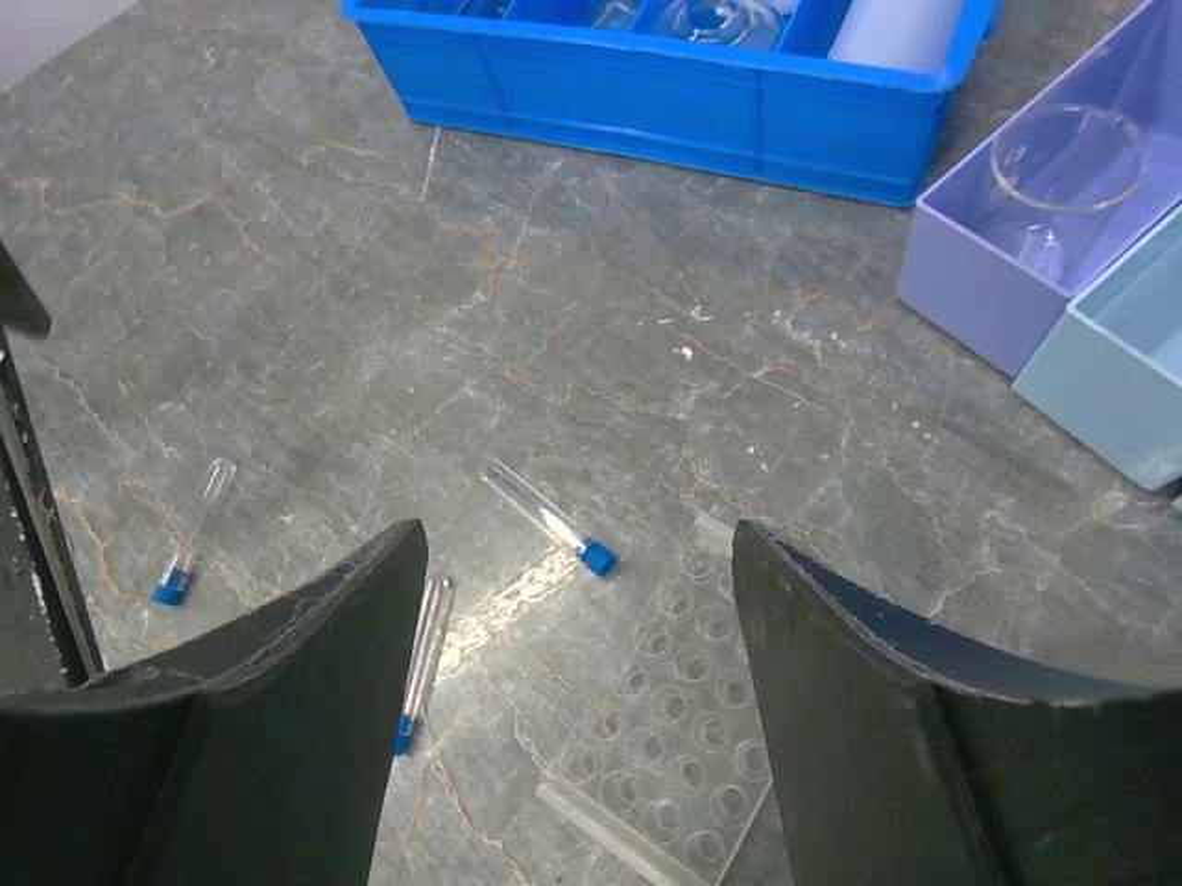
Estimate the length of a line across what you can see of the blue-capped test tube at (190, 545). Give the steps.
Physical size ≈ 8.5 cm
Edges: (165, 603), (229, 460)
Apparent size = √((229 − 165)² + (603 − 460)²) = 157 px
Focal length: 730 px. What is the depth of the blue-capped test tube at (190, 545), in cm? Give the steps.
Distance from the camera = focal length × physical size ÷ apparent size = 730 × 8.5 ÷ 157 = 39.5 cm
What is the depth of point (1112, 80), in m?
0.347
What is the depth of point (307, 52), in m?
0.551
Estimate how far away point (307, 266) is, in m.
0.464
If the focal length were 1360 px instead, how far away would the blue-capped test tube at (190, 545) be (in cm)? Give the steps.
Distance from the camera = focal length × physical size ÷ apparent size = 1360 × 8.5 ÷ 157 = 73.6 cm
